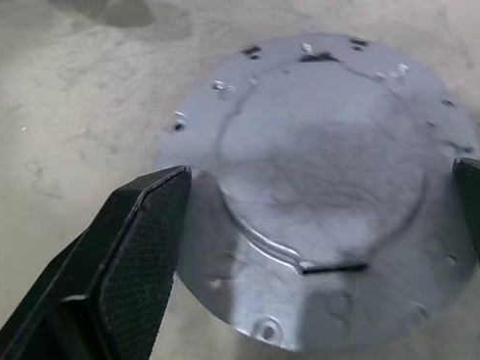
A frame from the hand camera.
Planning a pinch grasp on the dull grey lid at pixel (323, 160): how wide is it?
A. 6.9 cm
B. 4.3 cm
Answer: A. 6.9 cm
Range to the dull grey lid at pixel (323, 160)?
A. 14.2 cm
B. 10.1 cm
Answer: B. 10.1 cm
